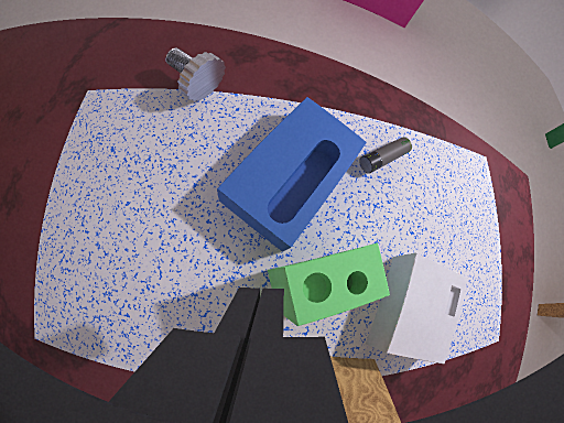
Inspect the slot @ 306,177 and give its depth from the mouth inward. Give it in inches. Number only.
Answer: 0.9
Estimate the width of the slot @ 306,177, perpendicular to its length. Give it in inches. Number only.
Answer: 0.8
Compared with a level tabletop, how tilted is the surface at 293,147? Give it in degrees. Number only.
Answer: 0
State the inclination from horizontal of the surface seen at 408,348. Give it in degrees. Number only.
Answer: 0
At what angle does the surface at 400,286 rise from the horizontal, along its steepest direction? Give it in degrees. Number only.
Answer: 90
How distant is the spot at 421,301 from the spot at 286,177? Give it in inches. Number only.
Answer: 5.9
